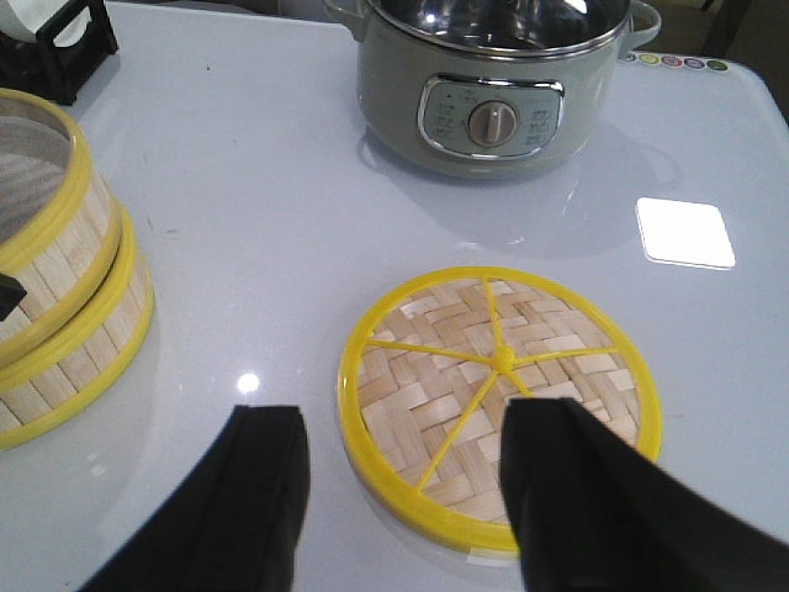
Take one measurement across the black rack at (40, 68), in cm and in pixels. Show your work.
True size ≈ 7.2 cm
Opposite edges: (43, 25), (75, 93)
Apparent size = √((75 - 43)² + (93 - 25)²) = 75 px
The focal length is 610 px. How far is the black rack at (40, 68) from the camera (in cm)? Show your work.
Distance from the camera = focal length · true size / apparent size = 610 · 7.2 / 75 = 58.6 cm
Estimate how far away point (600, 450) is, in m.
0.09
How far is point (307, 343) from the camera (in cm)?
45.4
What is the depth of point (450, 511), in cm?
35.6
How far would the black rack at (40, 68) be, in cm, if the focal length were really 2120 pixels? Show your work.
Distance from the camera = focal length · true size / apparent size = 2120 · 7.2 / 75 = 203.5 cm
